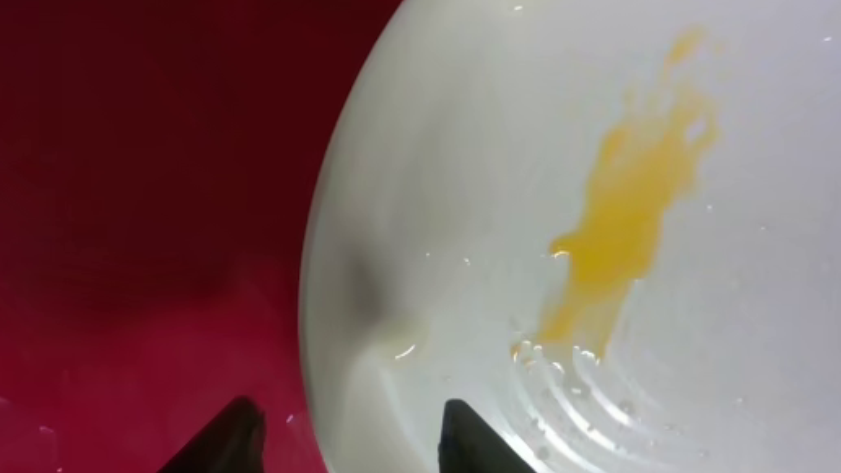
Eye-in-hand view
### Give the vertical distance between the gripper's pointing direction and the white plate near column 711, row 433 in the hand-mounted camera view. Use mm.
Down by 22 millimetres.

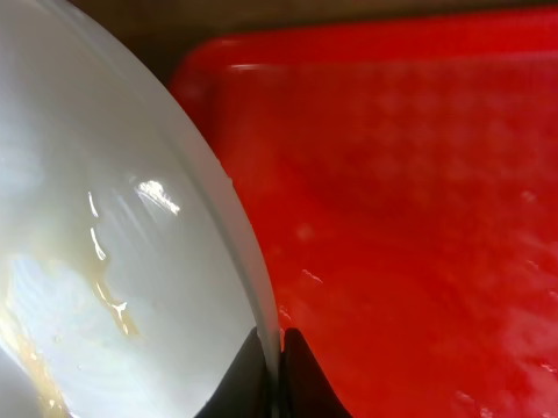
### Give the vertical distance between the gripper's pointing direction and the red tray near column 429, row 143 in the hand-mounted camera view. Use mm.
Up by 19 millimetres.

